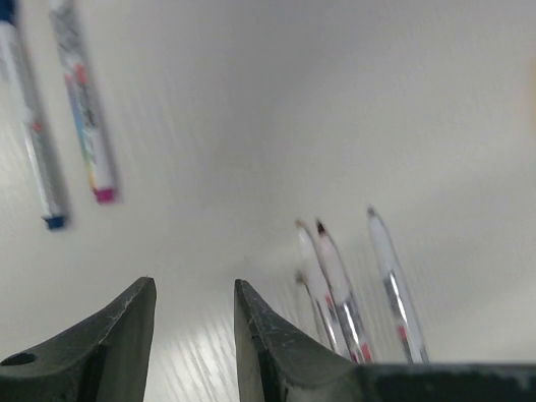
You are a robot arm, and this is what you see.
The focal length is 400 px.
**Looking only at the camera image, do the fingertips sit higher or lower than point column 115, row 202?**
In the camera image, the fingertips appear lower than point column 115, row 202.

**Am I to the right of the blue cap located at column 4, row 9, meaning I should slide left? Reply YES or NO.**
YES.

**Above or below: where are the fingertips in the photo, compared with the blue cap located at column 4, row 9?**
In the photo, the fingertips are below the blue cap located at column 4, row 9.

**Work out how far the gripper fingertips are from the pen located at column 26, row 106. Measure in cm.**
The fingertips are 12.9 centimeters from the pen located at column 26, row 106.

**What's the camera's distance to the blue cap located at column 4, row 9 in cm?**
I'd estimate 18.4 centimeters.

